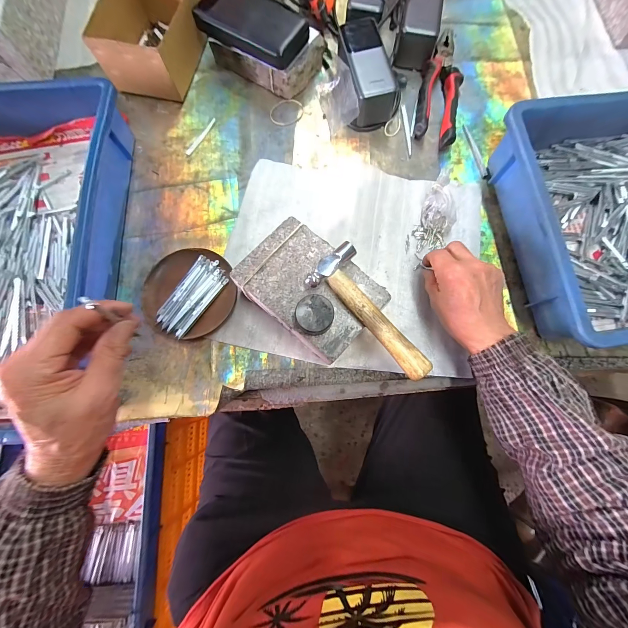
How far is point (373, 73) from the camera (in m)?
0.384
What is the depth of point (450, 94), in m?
0.413
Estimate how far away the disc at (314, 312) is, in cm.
28.7
